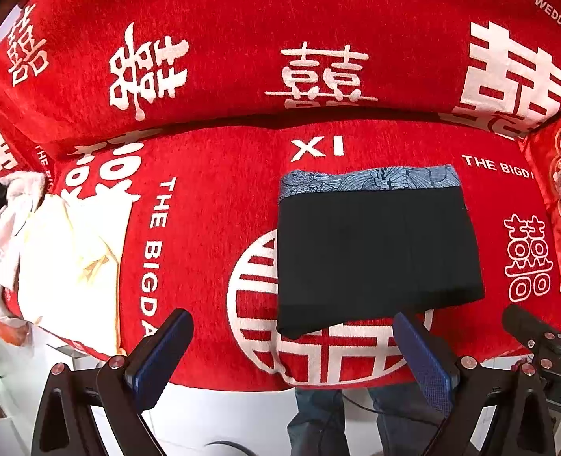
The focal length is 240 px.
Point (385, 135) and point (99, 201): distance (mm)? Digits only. 615
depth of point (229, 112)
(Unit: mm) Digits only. 427
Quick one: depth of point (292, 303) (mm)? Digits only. 281
